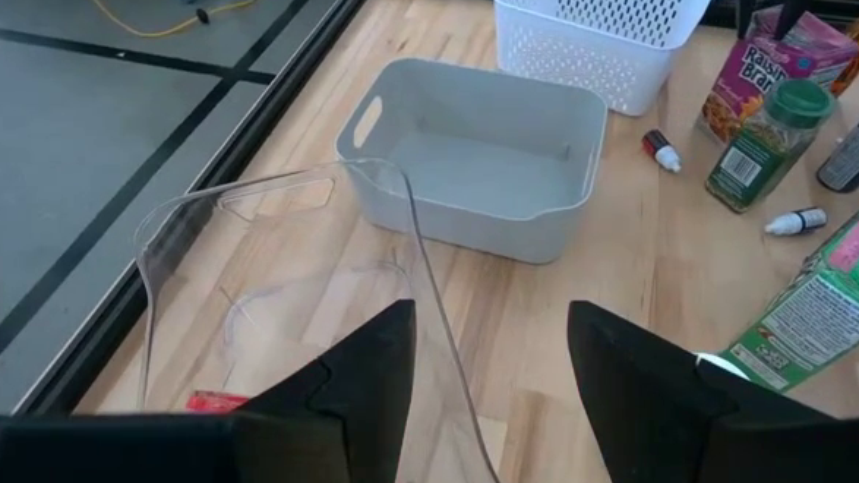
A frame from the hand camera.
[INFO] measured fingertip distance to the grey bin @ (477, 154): 365 millimeters.
